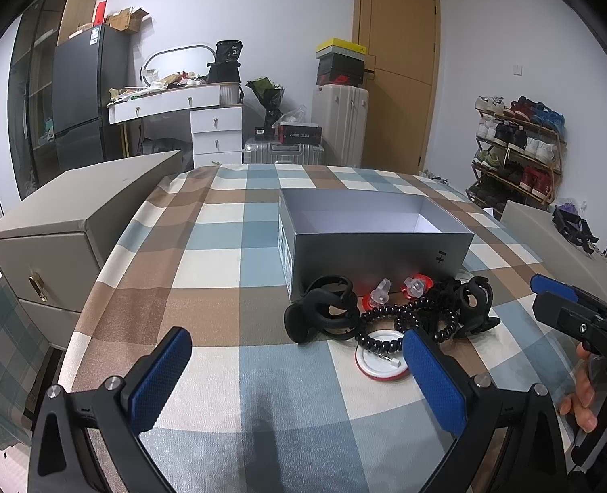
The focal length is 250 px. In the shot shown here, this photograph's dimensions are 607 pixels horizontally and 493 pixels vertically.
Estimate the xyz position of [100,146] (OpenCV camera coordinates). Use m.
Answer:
(-1.410, -0.734, 1.202)

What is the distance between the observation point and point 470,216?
44.1 cm

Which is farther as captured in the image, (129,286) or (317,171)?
(317,171)

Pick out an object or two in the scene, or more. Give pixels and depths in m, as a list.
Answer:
- checked tablecloth (216,242): 0.270 m
- grey box (373,242): 0.188 m

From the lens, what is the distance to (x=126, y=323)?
0.158 meters

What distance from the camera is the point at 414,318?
0.566ft

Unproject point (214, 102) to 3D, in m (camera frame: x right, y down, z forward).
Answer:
(-0.549, -0.914, 1.303)

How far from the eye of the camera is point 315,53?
154.1 centimetres

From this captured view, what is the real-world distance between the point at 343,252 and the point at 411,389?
4.45 inches

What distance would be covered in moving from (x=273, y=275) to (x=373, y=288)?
93 millimetres

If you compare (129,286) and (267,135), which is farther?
(267,135)

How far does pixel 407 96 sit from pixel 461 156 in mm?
743

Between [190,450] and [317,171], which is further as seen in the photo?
[317,171]

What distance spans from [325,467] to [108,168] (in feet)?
2.032

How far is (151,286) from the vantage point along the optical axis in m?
0.198

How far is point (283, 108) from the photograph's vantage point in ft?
5.815

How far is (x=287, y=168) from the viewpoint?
550mm

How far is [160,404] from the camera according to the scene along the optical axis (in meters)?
0.067
